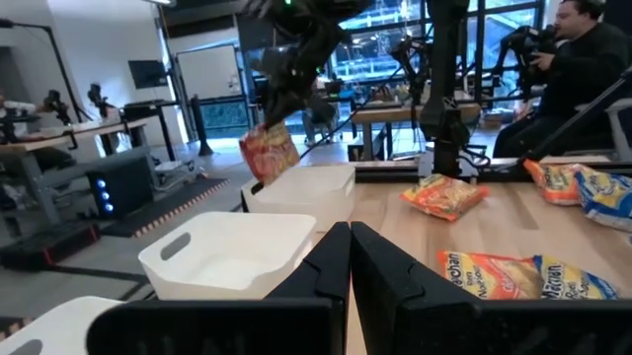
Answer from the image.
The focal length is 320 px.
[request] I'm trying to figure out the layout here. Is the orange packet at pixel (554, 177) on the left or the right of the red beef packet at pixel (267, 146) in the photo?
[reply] right
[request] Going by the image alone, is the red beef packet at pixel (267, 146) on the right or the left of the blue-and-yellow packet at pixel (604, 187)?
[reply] left
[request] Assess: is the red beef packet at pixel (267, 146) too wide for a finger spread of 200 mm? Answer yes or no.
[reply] no
